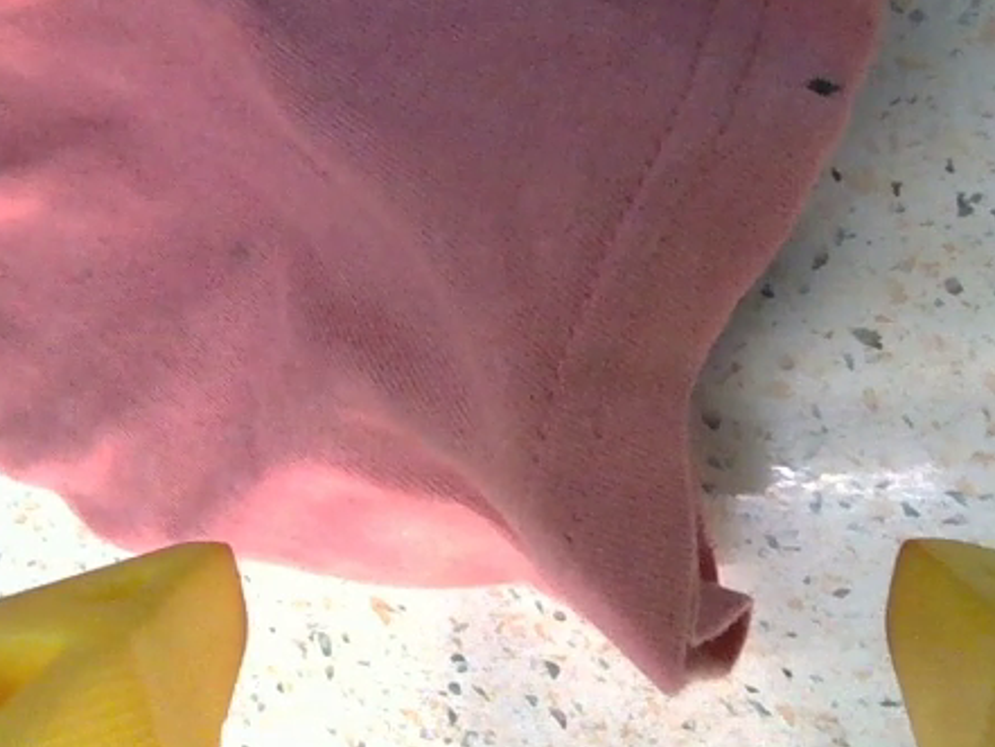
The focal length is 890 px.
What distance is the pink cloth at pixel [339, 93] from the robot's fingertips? 7.1 cm
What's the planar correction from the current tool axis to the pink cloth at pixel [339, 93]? left by 3.1 cm, up by 3.9 cm
